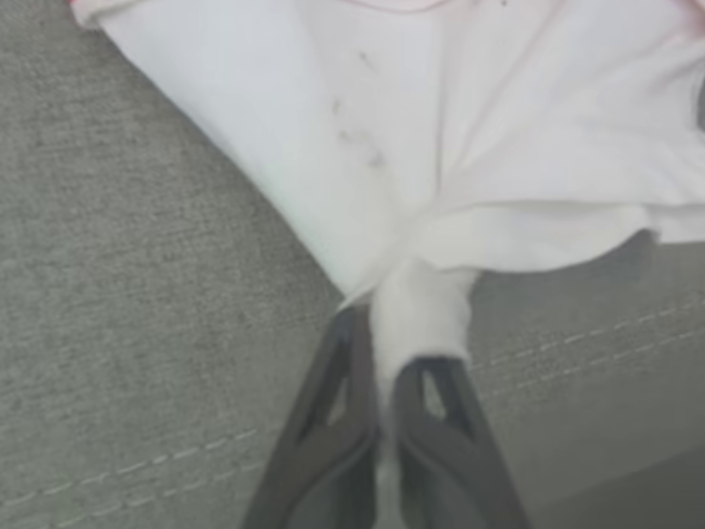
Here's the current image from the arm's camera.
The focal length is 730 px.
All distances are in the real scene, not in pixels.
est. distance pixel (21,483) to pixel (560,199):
4.7 in
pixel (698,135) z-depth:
6.3 in
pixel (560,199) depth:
5.6 in
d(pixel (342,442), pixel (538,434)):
4.6 in
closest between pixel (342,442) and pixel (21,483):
Pixel (342,442)
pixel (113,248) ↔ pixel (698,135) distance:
5.1 in
